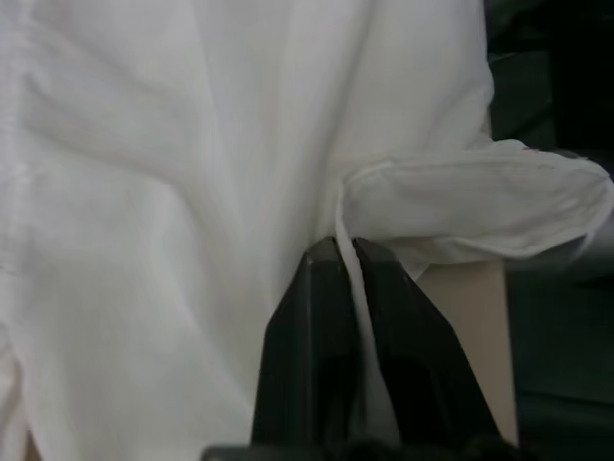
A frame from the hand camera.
What's the camera depth reading for pixel (564, 209)?
a: 10.1 cm b: 4.7 cm
a: 10.1 cm
Need depth of pixel (481, 166) from the camera.
a: 5.1 cm b: 16.8 cm c: 9.2 cm
c: 9.2 cm
How far away from the viewer does pixel (476, 185) sit?
a: 25.8 cm b: 15.6 cm c: 9.4 cm
c: 9.4 cm
Could you estimate how far pixel (385, 344) is from the camera?
a: 3.8 cm b: 6.1 cm c: 2.3 cm
b: 6.1 cm
What distance is pixel (472, 159) from the camera at?
a: 9.2 cm b: 16.6 cm c: 30.0 cm d: 5.1 cm
a: 9.2 cm
What is the direct line distance between pixel (362, 186) and pixel (476, 185)?
a: 1.5 cm b: 2.9 cm c: 5.8 cm
b: 2.9 cm
Taking 5 cm as the threshold, is pixel (419, 246) beyond it from the camera?
a: No b: Yes
b: Yes
What depth would a depth sensor at the camera report for pixel (362, 186)?
a: 4.6 cm b: 9.0 cm
b: 9.0 cm
